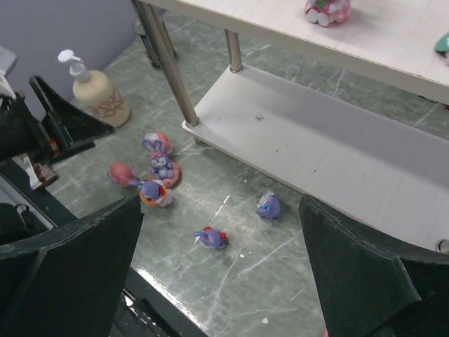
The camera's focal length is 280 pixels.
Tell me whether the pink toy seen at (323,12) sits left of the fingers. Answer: No.
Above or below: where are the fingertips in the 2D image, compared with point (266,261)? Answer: Above.
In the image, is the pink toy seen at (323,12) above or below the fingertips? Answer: Above.
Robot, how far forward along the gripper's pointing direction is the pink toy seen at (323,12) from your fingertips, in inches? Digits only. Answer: 5.7
